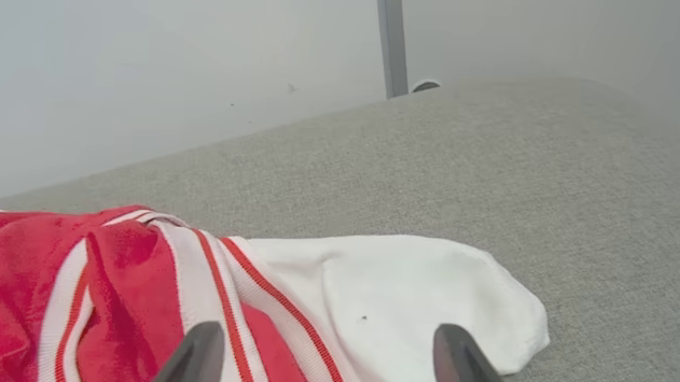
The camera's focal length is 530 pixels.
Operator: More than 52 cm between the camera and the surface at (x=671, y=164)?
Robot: No.
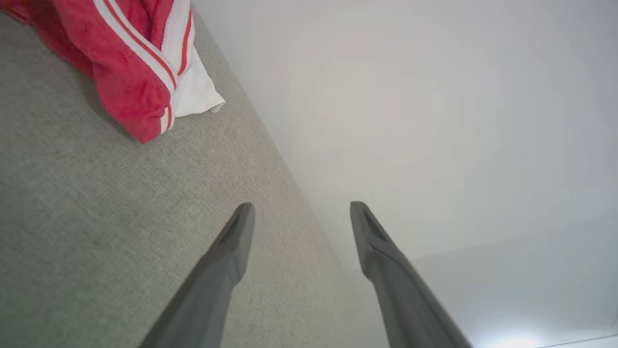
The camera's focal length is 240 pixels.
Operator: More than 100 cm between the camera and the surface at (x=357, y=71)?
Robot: No.
